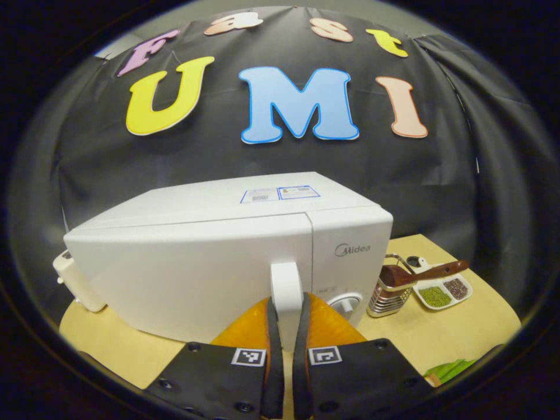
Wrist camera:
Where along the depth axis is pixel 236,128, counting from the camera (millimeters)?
485 mm
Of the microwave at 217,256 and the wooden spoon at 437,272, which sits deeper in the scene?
The wooden spoon
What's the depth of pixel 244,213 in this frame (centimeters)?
16.6 cm
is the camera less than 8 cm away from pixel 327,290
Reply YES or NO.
NO
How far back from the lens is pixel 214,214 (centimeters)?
16.6 cm
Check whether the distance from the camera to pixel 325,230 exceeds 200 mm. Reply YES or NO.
NO
